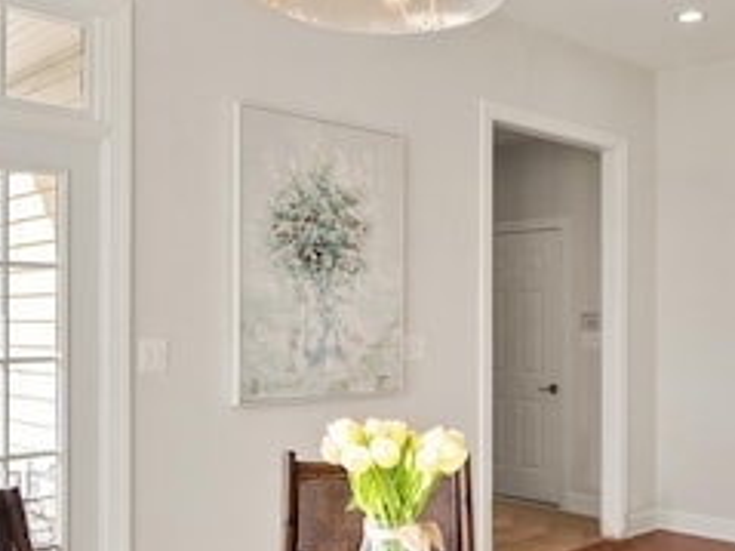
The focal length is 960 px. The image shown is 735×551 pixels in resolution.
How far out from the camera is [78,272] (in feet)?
10.3

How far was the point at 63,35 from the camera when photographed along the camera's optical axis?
3195 mm

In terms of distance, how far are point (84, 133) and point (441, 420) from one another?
6.57ft

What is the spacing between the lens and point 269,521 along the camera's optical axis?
11.8ft

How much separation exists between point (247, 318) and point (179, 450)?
1.71 feet

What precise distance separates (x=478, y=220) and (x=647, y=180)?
1.60m

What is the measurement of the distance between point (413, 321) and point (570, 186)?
8.27 feet

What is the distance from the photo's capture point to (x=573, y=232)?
627 centimetres

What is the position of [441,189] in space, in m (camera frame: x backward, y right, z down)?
(-4.31, 0.35, -0.38)

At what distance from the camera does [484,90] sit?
14.9 feet

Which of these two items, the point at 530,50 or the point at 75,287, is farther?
the point at 530,50

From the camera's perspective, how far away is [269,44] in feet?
12.0

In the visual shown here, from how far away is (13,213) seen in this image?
9.95ft

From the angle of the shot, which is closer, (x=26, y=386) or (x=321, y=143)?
(x=26, y=386)

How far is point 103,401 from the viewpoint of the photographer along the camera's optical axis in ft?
10.4

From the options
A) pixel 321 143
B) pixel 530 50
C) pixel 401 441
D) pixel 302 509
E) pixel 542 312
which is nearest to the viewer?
pixel 401 441

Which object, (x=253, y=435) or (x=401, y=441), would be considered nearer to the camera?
(x=401, y=441)

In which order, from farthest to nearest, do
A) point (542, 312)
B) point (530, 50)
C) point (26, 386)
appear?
point (542, 312), point (530, 50), point (26, 386)

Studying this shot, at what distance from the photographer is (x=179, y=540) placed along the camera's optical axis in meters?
3.34

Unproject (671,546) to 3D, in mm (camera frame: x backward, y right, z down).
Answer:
(-5080, 1688, 1497)

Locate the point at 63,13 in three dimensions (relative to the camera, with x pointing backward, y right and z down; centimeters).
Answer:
(-316, -94, -82)

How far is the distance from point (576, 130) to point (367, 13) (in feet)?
10.4

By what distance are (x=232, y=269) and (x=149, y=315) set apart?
1.17ft
